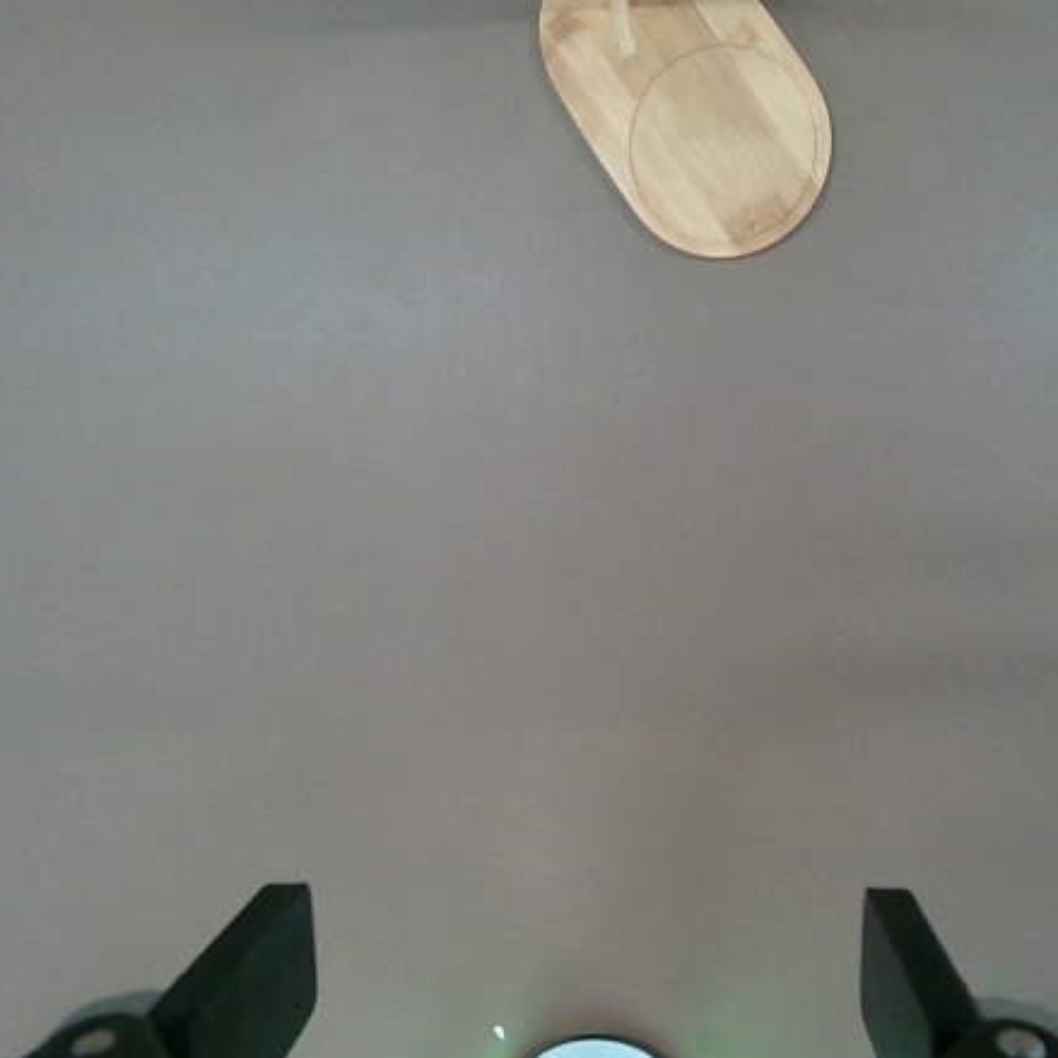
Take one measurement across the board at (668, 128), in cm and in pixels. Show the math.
Real span ~ 16.0 cm
Opposite edges: (579, 128), (830, 128)
Span in the image = 830 - 579 = 251 px
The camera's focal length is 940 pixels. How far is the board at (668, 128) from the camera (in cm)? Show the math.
Depth = focal length * real span / span in the image = 940 * 16.0 / 251 = 59.9 cm
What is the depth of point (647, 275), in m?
0.62
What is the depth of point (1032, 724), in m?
0.68
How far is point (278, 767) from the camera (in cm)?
69.7
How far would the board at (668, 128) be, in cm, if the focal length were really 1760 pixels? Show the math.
Depth = focal length * real span / span in the image = 1760 * 16.0 / 251 = 112.2 cm
